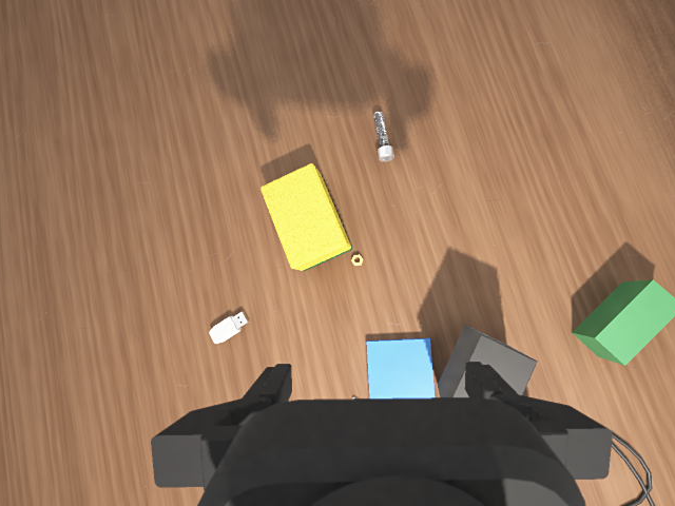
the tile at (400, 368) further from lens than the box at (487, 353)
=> Yes
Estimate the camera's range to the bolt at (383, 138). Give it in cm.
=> Estimated at 33.1 cm.
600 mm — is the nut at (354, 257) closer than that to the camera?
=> Yes
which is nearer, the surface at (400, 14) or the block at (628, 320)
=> The block at (628, 320) is closer to the camera.
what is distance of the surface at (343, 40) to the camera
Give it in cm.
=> The surface at (343, 40) sits about 36.8 cm away.
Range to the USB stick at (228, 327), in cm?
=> 34.6 cm, roughly.
